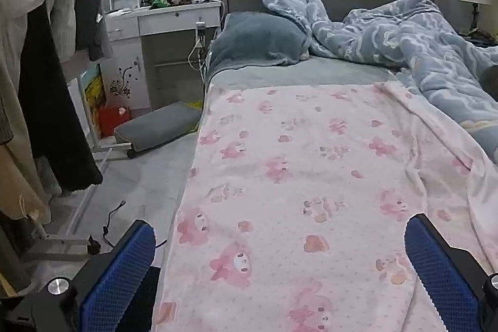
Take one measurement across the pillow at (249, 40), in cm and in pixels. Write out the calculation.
Actual size: about 38.4 cm
Edges: (210, 49), (301, 30)
Apparent size = sqrt((301 - 210)^2 + (49 - 30)^2) = 93 px
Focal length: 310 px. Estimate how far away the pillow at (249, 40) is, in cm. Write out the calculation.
Distance = focal length * actual size / apparent size = 310 * 38.4 / 93 = 128.0 cm
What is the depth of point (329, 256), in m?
0.32
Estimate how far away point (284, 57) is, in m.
1.16
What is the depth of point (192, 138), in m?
1.58
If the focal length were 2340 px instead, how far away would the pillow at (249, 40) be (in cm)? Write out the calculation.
Distance = focal length * actual size / apparent size = 2340 * 38.4 / 93 = 966.2 cm
